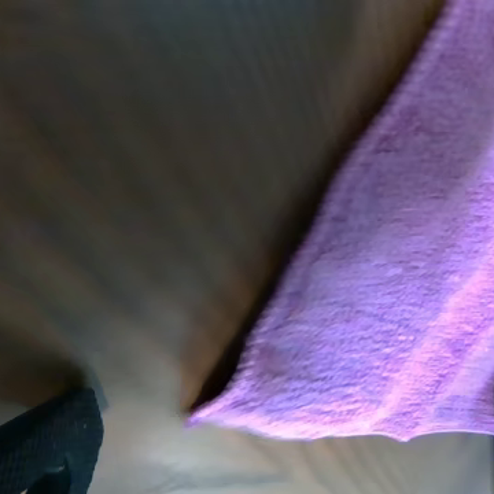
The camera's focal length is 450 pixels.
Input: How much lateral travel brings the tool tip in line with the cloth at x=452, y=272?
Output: 5.5 cm right
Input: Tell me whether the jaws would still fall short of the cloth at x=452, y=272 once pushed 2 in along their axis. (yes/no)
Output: yes
